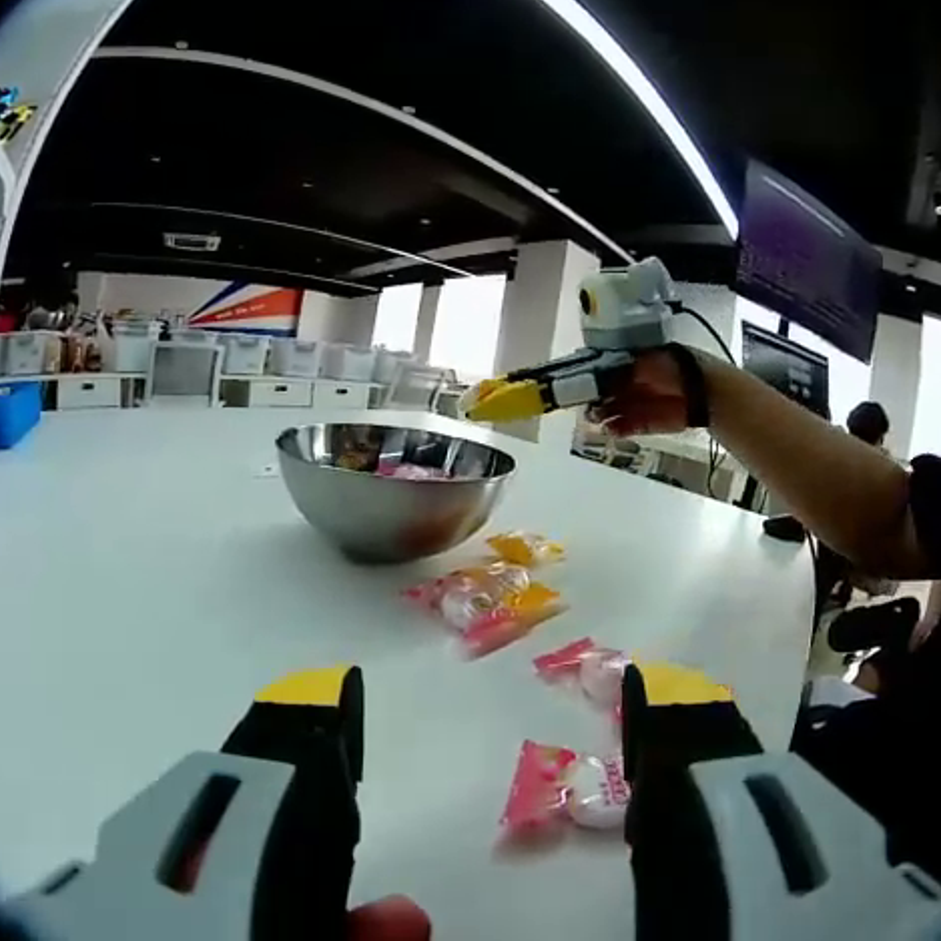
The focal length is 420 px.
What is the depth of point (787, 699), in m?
0.198
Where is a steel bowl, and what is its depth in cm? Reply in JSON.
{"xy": [394, 492], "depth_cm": 25.6}
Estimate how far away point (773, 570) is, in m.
0.430
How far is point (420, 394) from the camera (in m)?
2.901
